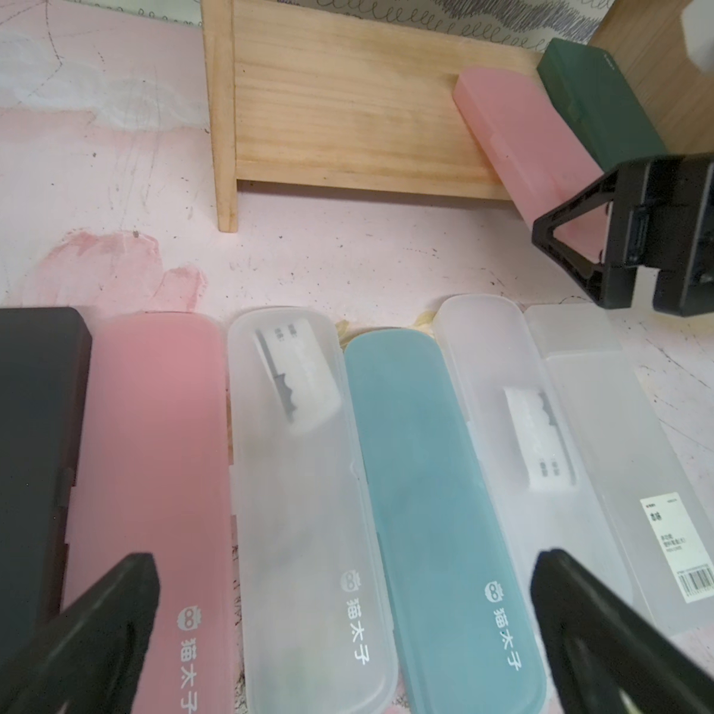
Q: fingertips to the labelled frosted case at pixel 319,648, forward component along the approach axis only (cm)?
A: 5.0 centimetres
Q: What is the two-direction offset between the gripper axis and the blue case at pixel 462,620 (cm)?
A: 6.3 centimetres right and 13.2 centimetres down
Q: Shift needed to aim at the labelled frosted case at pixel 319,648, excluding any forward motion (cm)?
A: 1.3 centimetres left and 12.3 centimetres down
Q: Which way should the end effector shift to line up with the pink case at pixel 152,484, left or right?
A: left
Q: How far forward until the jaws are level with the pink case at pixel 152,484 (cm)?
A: 9.6 centimetres
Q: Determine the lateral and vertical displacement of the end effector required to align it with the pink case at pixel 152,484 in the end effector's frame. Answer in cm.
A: 10.2 centimetres left and 6.8 centimetres down
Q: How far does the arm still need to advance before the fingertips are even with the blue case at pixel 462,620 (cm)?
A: 6.8 centimetres
